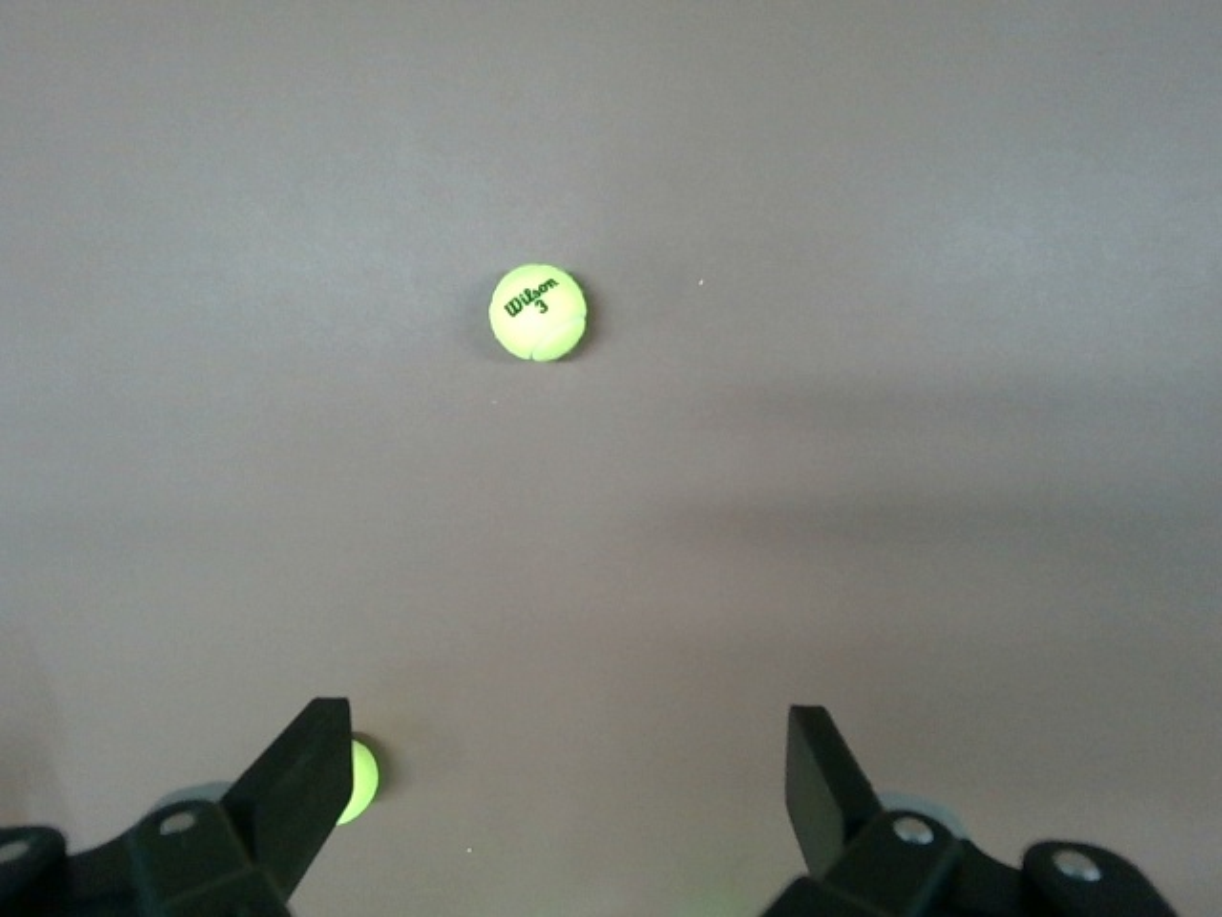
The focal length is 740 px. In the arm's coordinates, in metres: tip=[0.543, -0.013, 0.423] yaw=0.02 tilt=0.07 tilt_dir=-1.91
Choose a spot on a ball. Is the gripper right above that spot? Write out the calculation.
Ball: at (537, 312)
Spot straight below the gripper: (617, 460)
Offset right in the picture ≈ -0.052 m
Offset up in the picture ≈ 0.114 m
Picture right, in the arm's axes = (cos(yaw), sin(yaw)) = (cos(0.02), sin(0.02)) = (1.000, 0.020)
Picture up, in the arm's axes = (-sin(yaw), cos(yaw)) = (-0.020, 1.000)
Move = offset right × picture right + offset up × picture up = -0.052 × (1.000, 0.020) + 0.114 × (-0.020, 1.000) = (-0.054, 0.113) m
Target = tip + move = (0.543, -0.013) + (-0.054, 0.113) = (0.489, 0.100) m
Length of the move = √((-0.054)² + 0.113²) = 0.125 m
Lined up (within 0.02 m)? 0.125 ≥ 0.02, so no
